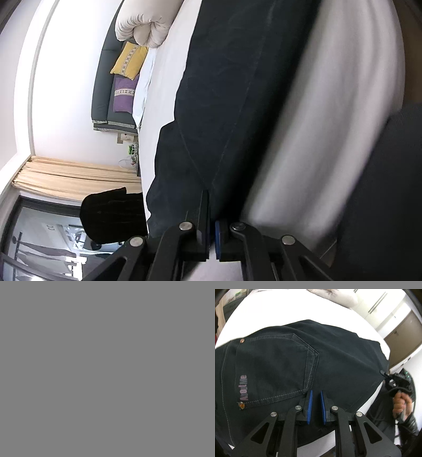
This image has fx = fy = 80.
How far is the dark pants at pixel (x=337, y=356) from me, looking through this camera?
About 16.3 cm
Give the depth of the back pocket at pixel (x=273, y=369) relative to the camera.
About 11.0 cm
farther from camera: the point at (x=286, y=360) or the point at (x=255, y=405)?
The point at (x=286, y=360)
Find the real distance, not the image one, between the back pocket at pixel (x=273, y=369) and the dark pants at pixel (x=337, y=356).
About 12.6 cm
